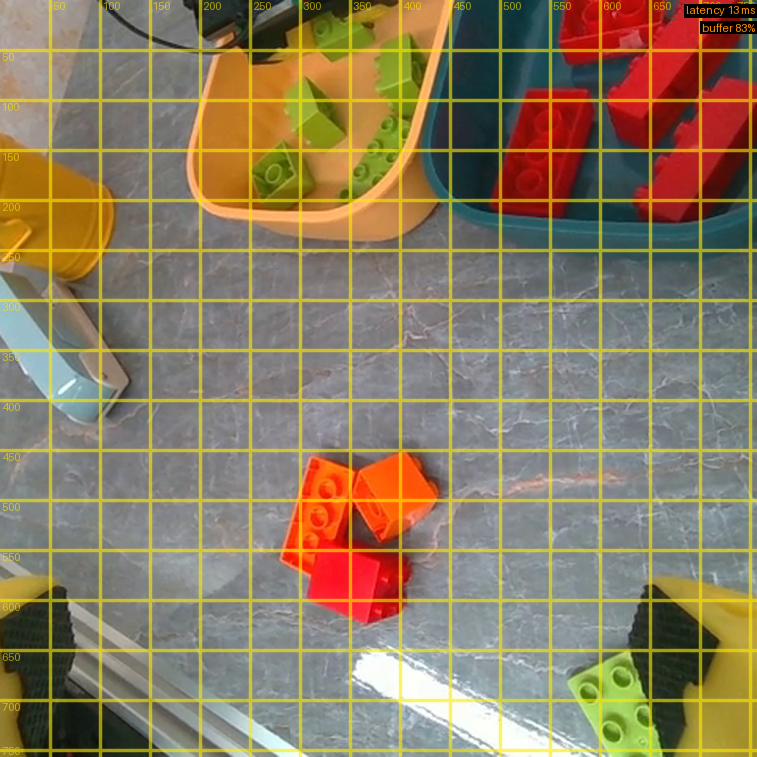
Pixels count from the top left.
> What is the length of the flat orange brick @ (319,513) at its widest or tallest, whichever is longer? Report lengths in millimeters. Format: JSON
{"value_mm": 63}
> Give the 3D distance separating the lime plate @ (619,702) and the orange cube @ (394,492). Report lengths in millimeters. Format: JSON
{"value_mm": 132}
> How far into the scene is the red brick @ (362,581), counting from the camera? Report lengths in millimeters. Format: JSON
{"value_mm": 306}
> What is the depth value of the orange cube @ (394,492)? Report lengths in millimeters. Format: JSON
{"value_mm": 313}
